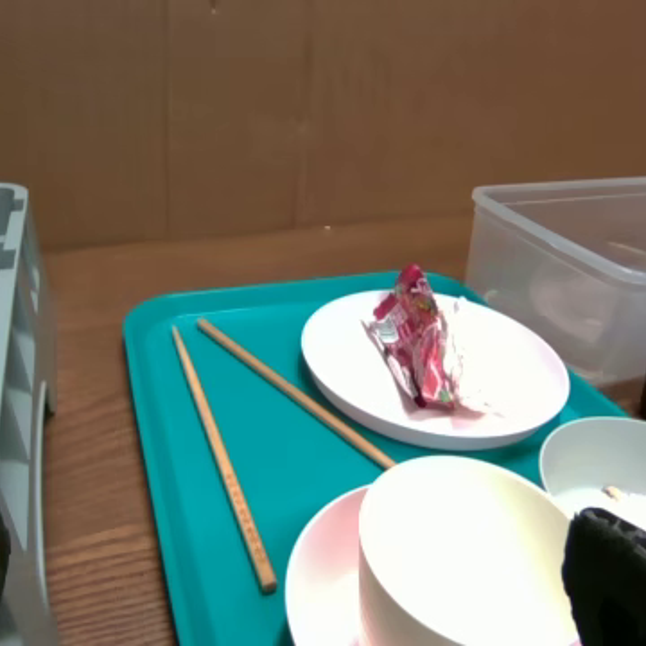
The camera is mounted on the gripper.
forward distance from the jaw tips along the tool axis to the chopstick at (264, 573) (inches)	4.8
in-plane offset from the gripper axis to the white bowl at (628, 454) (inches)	right 7.5 and down 5.4
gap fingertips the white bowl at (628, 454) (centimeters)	30.2
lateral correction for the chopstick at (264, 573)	left
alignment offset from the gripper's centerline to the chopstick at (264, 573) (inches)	left 0.4 and down 6.0
